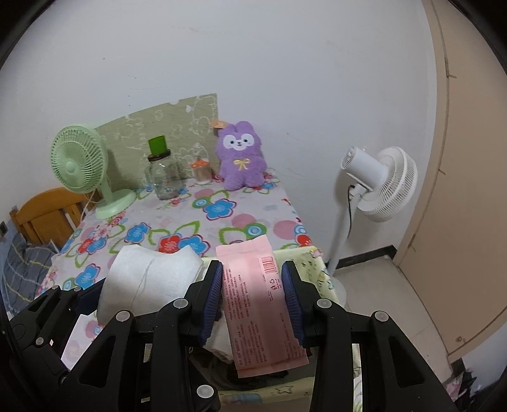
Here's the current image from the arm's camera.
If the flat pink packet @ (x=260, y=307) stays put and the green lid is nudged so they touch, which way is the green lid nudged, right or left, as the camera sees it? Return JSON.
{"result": "right"}
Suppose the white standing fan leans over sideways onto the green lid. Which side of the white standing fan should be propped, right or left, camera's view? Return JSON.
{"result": "left"}
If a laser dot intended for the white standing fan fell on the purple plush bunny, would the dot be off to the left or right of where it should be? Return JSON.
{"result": "left"}
